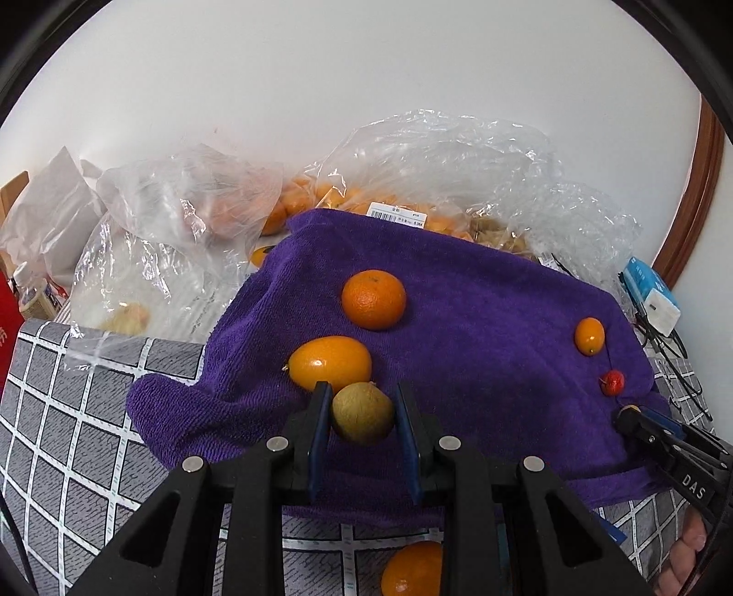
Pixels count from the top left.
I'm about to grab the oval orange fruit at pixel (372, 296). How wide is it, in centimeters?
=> 4.1 centimeters
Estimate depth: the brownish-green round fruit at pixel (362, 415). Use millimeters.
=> 98 millimeters
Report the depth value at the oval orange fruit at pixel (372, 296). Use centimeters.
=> 17.1 centimeters
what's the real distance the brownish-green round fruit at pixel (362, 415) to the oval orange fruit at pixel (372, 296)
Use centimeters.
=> 8.7 centimeters
